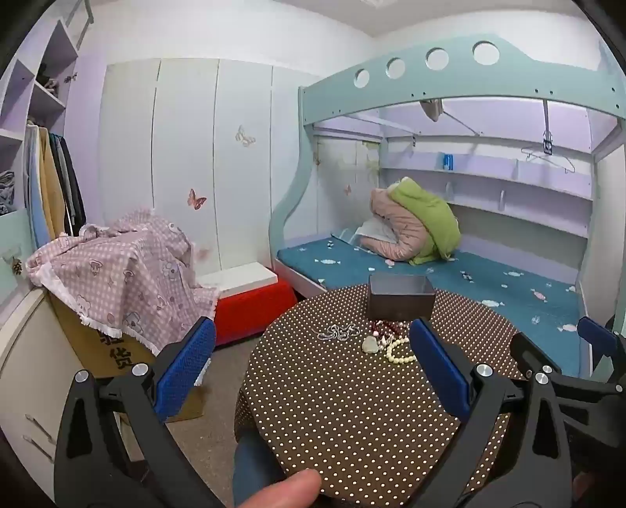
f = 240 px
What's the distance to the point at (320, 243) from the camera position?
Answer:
1.89 m
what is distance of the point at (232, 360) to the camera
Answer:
1.23 m
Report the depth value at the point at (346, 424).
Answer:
0.25 m
